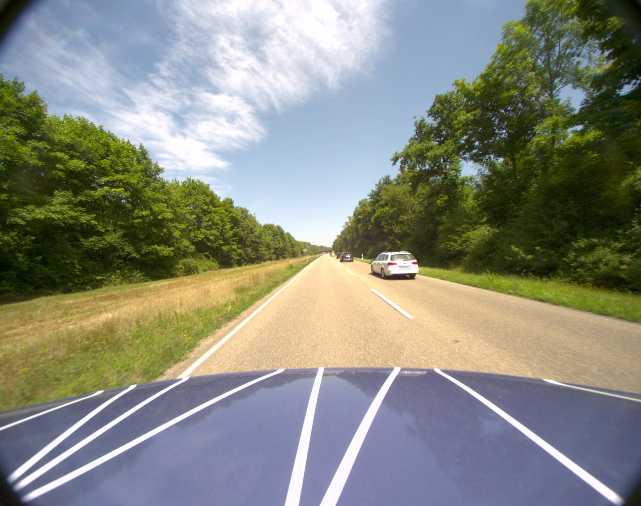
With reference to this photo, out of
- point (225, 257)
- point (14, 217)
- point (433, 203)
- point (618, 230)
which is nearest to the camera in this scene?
point (618, 230)

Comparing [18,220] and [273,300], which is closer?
[273,300]

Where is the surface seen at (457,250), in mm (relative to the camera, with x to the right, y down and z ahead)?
(11222, -389, 18567)

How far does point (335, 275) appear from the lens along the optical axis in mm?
16010

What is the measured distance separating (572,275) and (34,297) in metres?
26.9

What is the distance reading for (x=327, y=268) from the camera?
22.4 m

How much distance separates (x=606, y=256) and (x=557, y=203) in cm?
343

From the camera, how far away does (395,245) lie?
36.7 metres

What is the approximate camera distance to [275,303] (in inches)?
300

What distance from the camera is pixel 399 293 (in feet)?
28.5

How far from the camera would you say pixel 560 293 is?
21.4ft

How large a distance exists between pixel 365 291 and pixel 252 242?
4601cm

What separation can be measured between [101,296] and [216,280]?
23.5 ft

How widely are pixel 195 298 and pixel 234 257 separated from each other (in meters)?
36.5

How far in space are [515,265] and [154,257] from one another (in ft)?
89.3

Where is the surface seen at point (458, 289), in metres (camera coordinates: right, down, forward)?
(5.44, 1.36, 8.98)

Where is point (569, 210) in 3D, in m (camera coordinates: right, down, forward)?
(10.72, -1.94, 9.73)

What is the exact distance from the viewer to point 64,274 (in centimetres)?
1463

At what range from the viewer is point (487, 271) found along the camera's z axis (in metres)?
13.5

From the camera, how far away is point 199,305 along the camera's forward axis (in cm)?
720

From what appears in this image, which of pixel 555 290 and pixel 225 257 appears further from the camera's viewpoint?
pixel 225 257

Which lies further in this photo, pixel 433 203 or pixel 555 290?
pixel 433 203

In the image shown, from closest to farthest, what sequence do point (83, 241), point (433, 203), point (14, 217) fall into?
point (14, 217)
point (83, 241)
point (433, 203)
